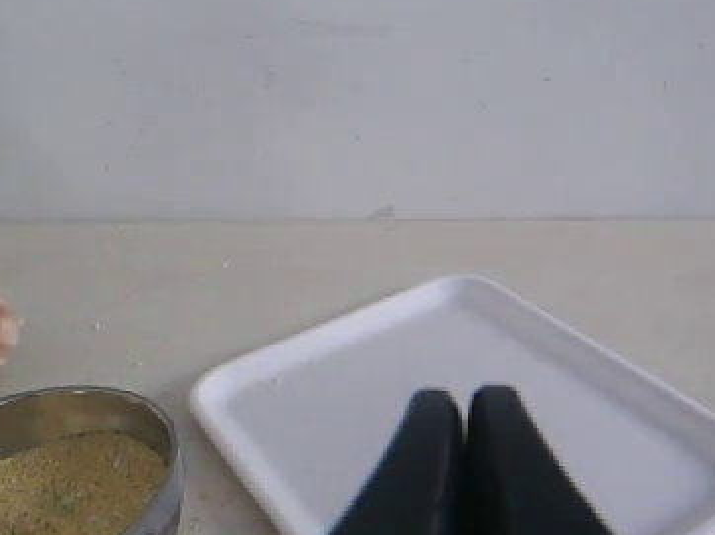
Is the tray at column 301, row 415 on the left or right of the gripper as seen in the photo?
left
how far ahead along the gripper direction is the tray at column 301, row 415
0.338 m
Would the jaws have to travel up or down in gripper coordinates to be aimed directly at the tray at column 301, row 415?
down
